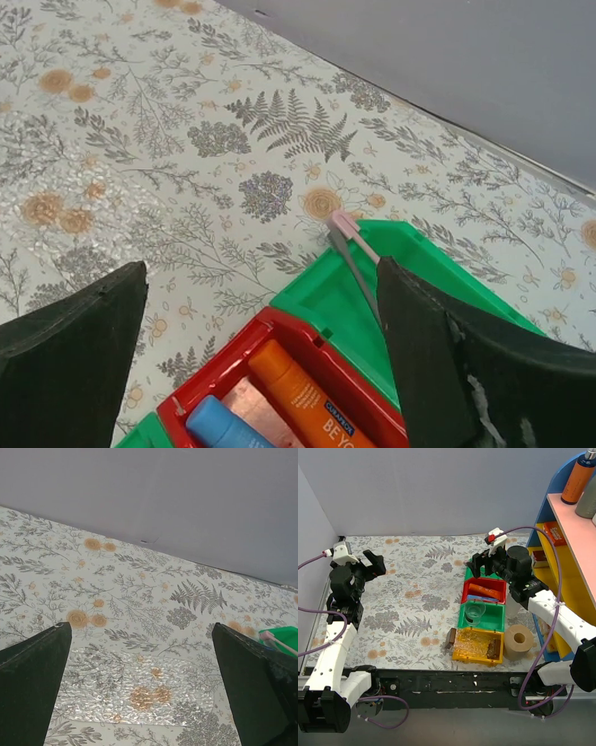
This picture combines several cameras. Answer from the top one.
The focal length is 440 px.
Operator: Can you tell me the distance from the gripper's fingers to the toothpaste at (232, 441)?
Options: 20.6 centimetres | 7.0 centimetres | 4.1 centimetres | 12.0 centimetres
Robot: 20.6 centimetres
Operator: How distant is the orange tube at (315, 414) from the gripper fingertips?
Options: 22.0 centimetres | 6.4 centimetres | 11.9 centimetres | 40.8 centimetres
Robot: 22.0 centimetres
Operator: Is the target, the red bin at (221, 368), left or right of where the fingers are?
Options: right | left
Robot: left
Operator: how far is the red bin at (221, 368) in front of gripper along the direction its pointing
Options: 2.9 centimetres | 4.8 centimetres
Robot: 4.8 centimetres
